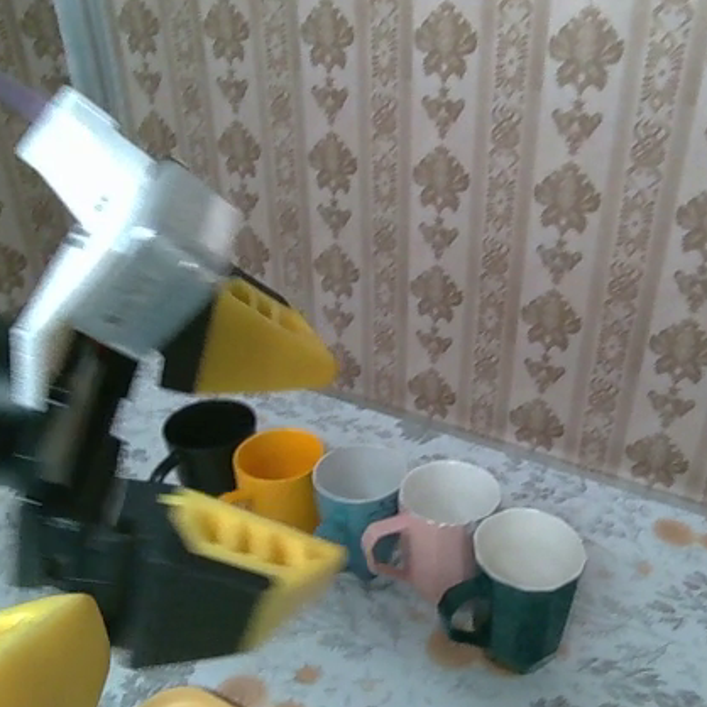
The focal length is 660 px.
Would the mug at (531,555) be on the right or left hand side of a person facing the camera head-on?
Left.
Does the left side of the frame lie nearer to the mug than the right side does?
No.
